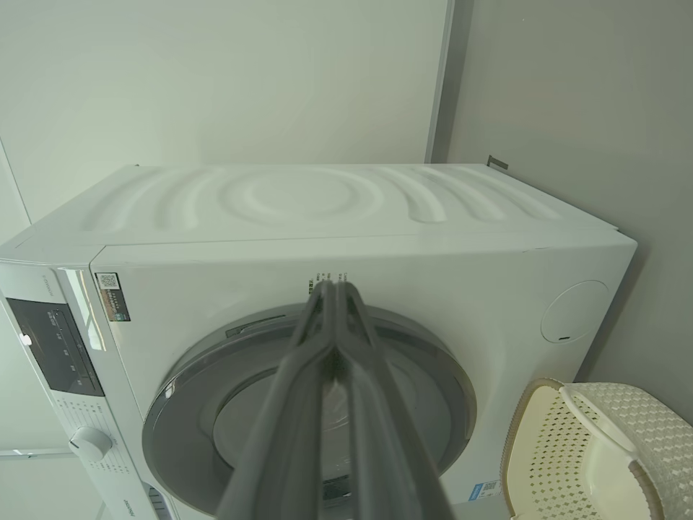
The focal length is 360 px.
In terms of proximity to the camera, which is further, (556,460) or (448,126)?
(448,126)

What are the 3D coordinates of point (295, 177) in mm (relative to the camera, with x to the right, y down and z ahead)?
(-92, -146, 622)

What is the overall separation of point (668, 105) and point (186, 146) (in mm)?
847

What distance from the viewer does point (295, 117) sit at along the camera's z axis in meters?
0.821

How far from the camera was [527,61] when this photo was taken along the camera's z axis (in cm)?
67.6

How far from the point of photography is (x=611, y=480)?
1.673 feet

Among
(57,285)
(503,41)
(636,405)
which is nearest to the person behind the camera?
(57,285)

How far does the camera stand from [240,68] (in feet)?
2.485

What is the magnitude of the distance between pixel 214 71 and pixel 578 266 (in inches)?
30.25

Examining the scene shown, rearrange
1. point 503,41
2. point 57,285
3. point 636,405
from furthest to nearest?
1. point 503,41
2. point 636,405
3. point 57,285

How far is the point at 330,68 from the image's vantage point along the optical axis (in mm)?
793

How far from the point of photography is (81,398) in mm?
405

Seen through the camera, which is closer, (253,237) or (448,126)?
(253,237)

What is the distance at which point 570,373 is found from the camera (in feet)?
1.747

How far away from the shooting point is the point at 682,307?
0.425 meters

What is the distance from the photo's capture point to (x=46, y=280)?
33.5 cm

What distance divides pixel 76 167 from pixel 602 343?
1074mm

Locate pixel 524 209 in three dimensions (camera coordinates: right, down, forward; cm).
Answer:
(25.6, -7.3, 53.4)

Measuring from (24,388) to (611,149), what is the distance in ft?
5.127

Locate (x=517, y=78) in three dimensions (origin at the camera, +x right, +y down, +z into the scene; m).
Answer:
(0.329, -0.351, 0.702)

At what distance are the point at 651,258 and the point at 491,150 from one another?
40.7cm

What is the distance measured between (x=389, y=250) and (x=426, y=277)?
5.2 centimetres
